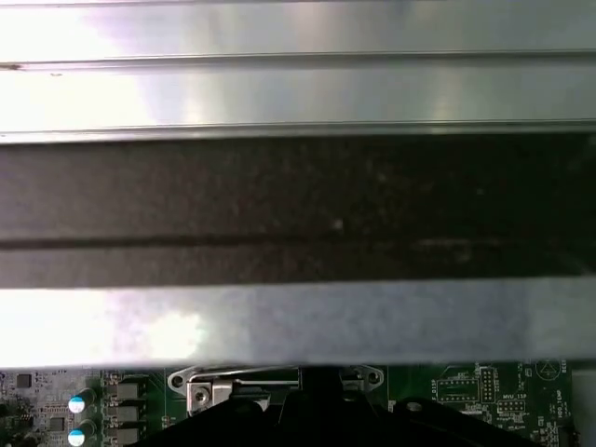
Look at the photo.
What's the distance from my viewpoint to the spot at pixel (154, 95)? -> About 0.206 meters
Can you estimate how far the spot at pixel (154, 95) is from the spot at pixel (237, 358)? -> About 0.210 meters
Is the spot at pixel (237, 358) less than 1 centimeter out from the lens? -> No
